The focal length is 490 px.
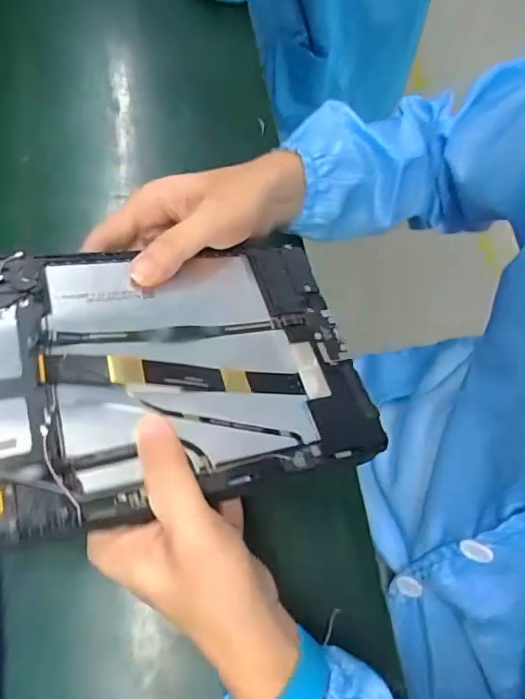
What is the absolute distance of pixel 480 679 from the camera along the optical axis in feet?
1.284

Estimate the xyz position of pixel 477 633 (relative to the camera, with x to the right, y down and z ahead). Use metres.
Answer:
(0.146, 0.196, 0.375)

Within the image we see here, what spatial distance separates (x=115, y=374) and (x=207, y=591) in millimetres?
110

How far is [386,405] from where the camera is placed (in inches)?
19.75

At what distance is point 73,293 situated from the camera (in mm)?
267

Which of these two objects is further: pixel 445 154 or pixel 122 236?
pixel 445 154

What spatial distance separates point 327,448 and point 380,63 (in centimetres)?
97.3

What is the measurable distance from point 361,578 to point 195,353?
0.673 ft

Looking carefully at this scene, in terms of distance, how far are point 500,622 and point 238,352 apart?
25.3 centimetres

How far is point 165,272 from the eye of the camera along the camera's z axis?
0.287 metres

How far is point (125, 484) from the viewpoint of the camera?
229mm

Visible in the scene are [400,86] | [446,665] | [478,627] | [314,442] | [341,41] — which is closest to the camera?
[314,442]

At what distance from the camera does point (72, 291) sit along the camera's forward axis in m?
0.267

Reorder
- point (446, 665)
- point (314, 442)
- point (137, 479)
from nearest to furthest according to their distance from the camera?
point (137, 479) → point (314, 442) → point (446, 665)

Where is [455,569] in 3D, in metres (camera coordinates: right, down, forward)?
(0.131, 0.152, 0.372)

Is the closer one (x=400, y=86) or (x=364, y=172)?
(x=364, y=172)

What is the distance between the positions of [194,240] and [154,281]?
34 mm

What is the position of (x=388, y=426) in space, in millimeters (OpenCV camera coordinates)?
(115, 71, 488)

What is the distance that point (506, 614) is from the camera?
13.80 inches

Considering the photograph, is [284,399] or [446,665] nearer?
[284,399]

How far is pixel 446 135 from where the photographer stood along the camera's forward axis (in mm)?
399

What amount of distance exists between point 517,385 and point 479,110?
20.8 centimetres

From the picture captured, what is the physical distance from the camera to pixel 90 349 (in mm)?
258
